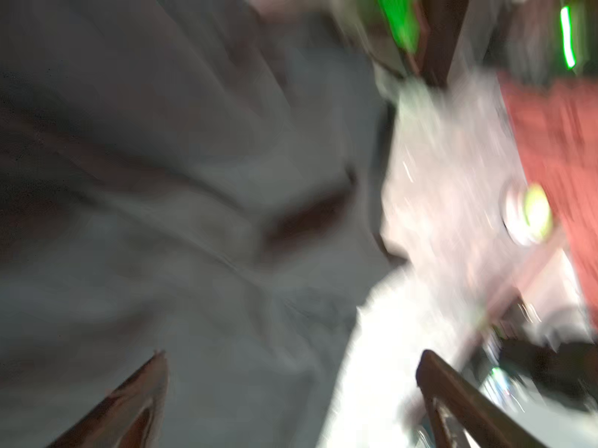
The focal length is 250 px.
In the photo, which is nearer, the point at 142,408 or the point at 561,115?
the point at 142,408

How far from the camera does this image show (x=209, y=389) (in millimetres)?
234

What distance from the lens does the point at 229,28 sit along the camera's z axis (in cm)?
25.1

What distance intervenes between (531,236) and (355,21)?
17.08 inches

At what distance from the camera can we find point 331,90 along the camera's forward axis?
298 mm

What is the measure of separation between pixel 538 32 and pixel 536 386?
15.87 inches

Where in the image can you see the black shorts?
(170,252)

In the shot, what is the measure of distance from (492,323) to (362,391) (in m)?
0.269

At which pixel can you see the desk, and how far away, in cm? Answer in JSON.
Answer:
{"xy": [442, 174], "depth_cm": 38.4}

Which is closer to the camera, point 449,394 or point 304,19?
point 449,394

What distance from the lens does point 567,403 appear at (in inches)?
12.28

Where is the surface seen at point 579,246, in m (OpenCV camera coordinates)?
(0.584, 0.043, 0.538)

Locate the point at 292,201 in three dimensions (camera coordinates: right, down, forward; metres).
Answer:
(-0.008, -0.023, 0.271)

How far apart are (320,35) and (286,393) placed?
377mm

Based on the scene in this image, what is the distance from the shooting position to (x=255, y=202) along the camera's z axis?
0.830 ft

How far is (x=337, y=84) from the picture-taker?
30.2cm

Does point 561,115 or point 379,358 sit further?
point 561,115

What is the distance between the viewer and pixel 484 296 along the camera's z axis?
42.1 centimetres

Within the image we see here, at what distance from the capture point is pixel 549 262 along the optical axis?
0.510 m
